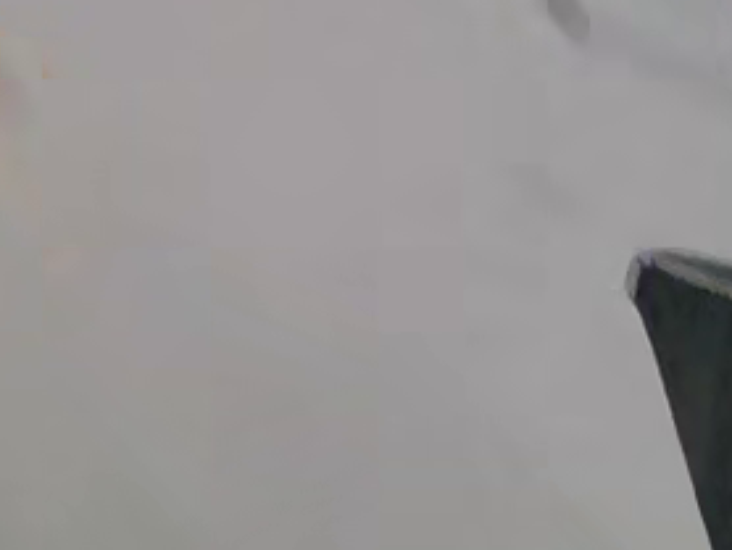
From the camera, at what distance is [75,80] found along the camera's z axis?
0.237m

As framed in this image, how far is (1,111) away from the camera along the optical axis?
219mm

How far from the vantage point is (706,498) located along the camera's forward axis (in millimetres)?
95

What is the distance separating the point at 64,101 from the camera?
23.0 centimetres

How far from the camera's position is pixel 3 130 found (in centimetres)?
21.5

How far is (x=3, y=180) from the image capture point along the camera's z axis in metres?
0.205
